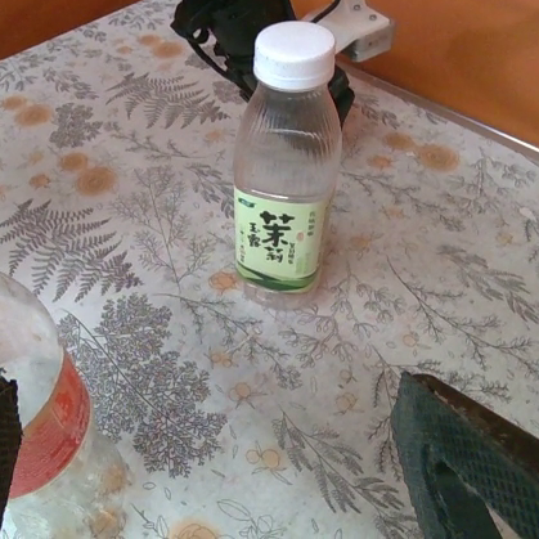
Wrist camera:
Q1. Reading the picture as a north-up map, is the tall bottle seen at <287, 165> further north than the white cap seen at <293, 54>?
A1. No.

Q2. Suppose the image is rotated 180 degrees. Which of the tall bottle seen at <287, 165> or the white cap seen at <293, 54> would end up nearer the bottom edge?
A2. The white cap.

